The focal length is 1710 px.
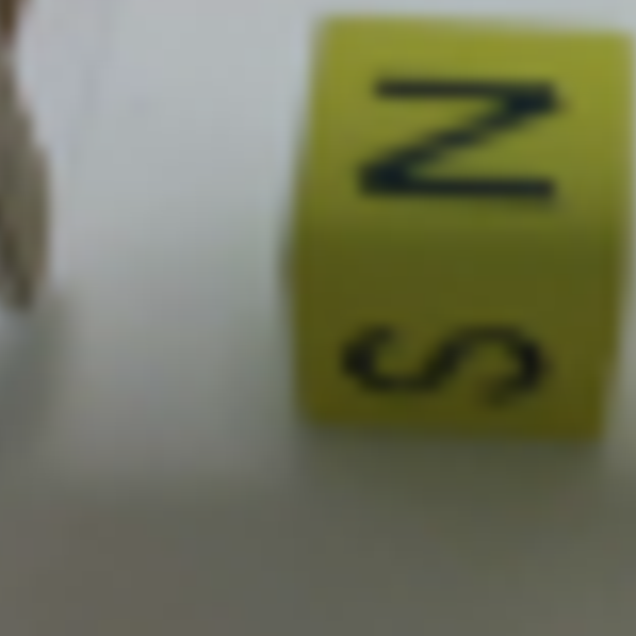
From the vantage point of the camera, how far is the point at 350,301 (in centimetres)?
16.9

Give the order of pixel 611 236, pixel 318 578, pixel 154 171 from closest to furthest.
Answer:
pixel 611 236 → pixel 318 578 → pixel 154 171

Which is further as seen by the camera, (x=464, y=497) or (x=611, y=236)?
(x=464, y=497)

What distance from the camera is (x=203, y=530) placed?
0.188 metres

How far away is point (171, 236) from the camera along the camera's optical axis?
0.681 ft

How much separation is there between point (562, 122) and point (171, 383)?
57 mm

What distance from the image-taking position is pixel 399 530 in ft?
0.611

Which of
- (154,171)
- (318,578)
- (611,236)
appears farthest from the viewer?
(154,171)

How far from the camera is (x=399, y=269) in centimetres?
16.5

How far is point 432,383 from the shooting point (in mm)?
180

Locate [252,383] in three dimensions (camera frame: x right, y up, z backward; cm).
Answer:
(-0.7, -0.7, -19.7)

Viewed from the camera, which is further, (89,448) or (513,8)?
(513,8)

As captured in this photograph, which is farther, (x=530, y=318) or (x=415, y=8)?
(x=415, y=8)

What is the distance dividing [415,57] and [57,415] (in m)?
0.058

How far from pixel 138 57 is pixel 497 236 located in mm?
75

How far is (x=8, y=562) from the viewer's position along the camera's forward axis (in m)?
0.187

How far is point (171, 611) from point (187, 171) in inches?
2.23

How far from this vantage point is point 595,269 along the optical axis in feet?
0.530

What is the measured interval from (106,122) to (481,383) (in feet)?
0.215

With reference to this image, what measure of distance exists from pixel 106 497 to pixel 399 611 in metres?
0.034

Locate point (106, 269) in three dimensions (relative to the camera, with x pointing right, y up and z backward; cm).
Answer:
(-2.5, 0.6, -20.6)

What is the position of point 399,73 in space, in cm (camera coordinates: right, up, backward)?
(0.8, 2.5, -17.3)

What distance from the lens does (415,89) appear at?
17.2cm
